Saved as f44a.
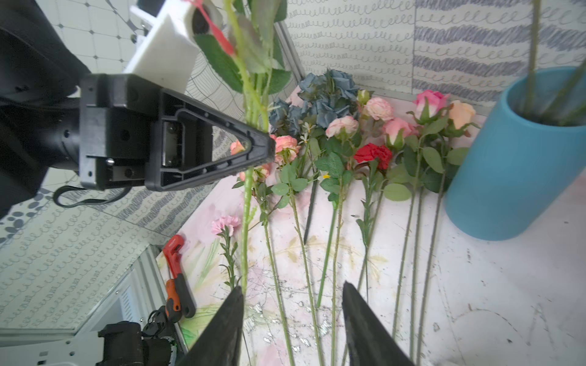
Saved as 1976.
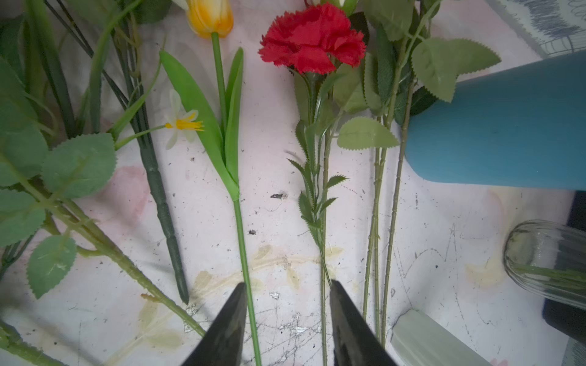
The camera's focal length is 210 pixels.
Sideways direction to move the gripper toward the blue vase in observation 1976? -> right
